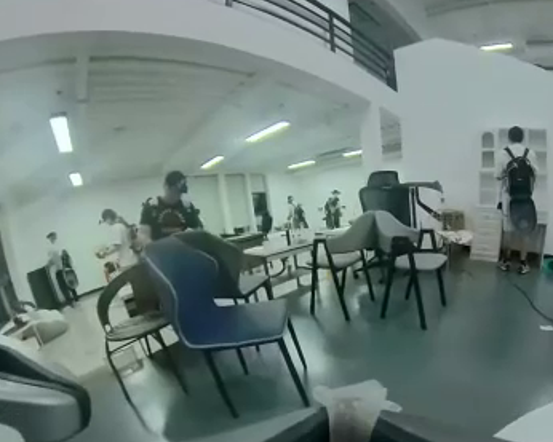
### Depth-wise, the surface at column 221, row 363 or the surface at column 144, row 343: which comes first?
The surface at column 221, row 363

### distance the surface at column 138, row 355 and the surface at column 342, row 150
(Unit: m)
5.36 metres

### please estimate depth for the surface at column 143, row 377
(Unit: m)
1.38 metres

